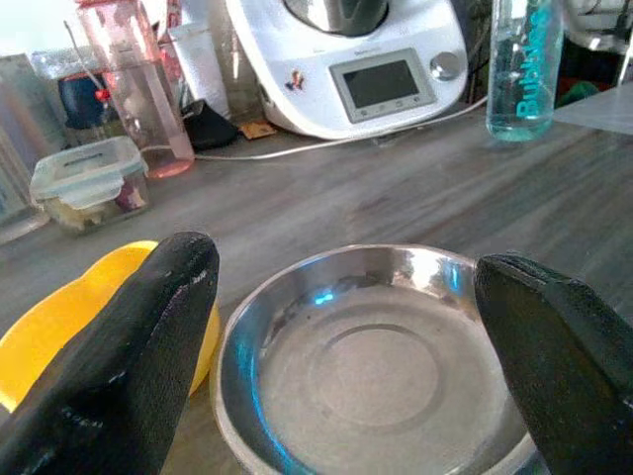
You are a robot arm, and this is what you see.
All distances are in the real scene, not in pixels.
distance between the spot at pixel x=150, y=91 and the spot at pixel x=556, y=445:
54.4cm
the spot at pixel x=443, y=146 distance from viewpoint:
47.4cm
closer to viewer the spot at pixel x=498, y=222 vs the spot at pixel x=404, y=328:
The spot at pixel x=404, y=328
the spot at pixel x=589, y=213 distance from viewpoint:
31.4cm
